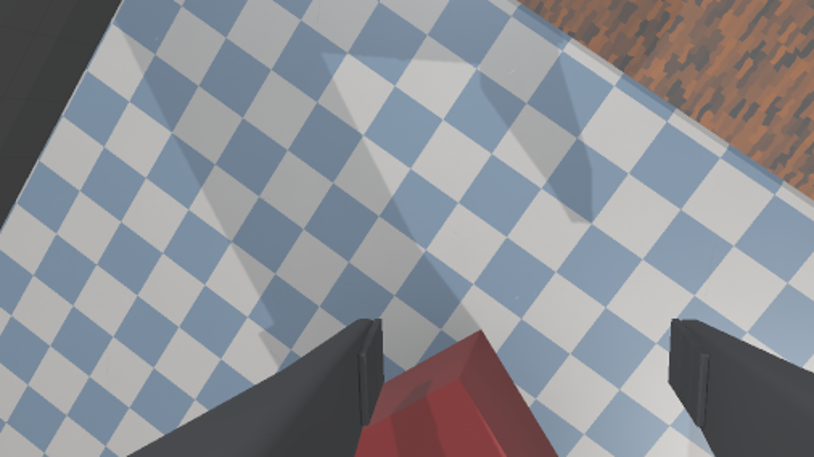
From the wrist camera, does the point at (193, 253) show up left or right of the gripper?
left
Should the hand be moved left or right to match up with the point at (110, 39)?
left
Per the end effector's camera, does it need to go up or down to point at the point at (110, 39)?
up
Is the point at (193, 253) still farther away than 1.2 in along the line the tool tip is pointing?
yes
